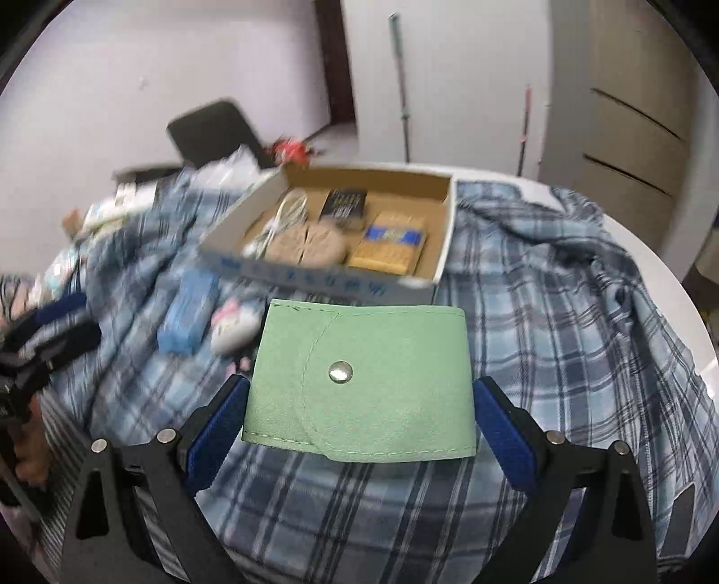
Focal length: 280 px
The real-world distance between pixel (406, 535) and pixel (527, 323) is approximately 6.7 inches.
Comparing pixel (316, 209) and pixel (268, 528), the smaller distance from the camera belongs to pixel (268, 528).
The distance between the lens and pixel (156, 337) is 8.5 inches.
